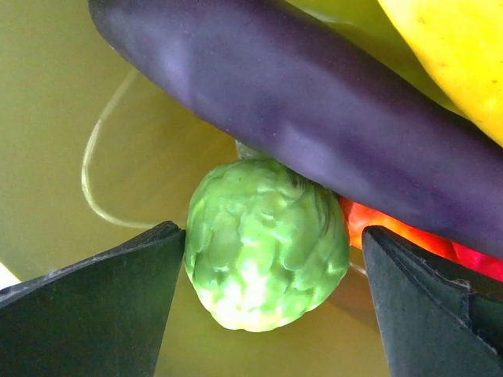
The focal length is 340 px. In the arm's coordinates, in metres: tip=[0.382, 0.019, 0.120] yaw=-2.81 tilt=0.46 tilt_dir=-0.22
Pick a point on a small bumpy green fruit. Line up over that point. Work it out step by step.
Small bumpy green fruit: at (267, 249)
Going straight down, the gripper lands at: (272, 228)
Error right in the picture ≈ 0.010 m
Error up in the picture ≈ 0.017 m, after correcting for the viewing angle (in raw pixels, the point is below the landing spot)
Picture right, in the arm's axes = (cos(yaw), sin(yaw)) = (cos(-2.81), sin(-2.81)) = (-0.946, -0.326)
Picture up, in the arm's axes = (-sin(yaw), cos(yaw)) = (0.326, -0.946)
Move = error right · picture right + error up · picture up = 0.010 · (-0.946, -0.326) + 0.017 · (0.326, -0.946) = (-0.004, -0.019) m
Goal = tip + move = (0.382, 0.019) + (-0.004, -0.019) = (0.378, 0.000) m
Length of the move = √((-0.004)² + (-0.019)²) = 0.019 m
Lined up to begin with (within 0.02 m)? 0.019 < 0.02, so yes
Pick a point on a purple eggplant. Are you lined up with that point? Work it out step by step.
Purple eggplant: at (265, 74)
Going straight down, the gripper lands at: (272, 228)
Error right in the picture ≈ 0.004 m
Error up in the picture ≈ 0.073 m
Picture right, in the arm's axes = (cos(yaw), sin(yaw)) = (cos(-2.81), sin(-2.81)) = (-0.946, -0.326)
Picture up, in the arm's axes = (-sin(yaw), cos(yaw)) = (0.326, -0.946)
Move = error right · picture right + error up · picture up = 0.004 · (-0.946, -0.326) + 0.073 · (0.326, -0.946) = (0.020, -0.070) m
Goal = tip + move = (0.382, 0.019) + (0.020, -0.070) = (0.402, -0.051) m
Length of the move = √(0.020² + (-0.070)²) = 0.073 m
Lined up (within 0.02 m)? 0.073 ≥ 0.02, so no
